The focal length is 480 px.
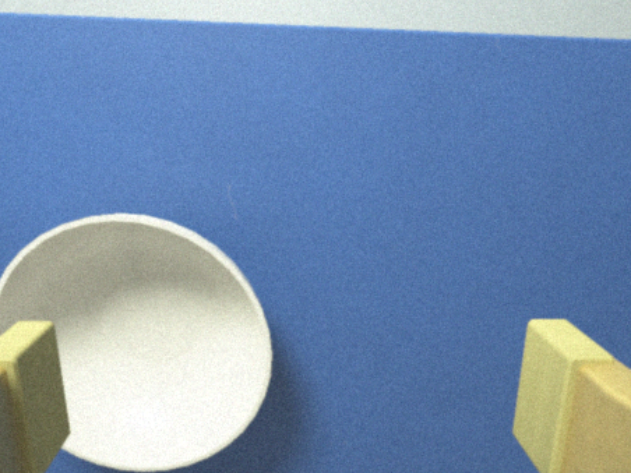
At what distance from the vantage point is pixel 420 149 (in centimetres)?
30.7

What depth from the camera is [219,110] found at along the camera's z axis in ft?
0.97

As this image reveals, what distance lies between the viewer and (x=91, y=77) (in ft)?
0.94

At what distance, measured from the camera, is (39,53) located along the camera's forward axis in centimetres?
28.2

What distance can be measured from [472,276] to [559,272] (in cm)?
5.7

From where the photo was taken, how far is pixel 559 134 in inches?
12.11

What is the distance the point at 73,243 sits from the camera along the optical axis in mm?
289

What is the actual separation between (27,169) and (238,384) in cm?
19.9

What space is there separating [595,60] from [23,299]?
378 millimetres

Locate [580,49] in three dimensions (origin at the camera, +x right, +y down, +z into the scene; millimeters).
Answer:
(155, -110, 294)

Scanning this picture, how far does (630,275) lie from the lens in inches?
13.19

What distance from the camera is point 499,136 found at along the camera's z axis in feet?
1.00

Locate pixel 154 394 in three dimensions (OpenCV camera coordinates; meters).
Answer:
(-0.116, 0.114, 0.337)

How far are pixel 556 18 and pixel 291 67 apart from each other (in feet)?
3.27
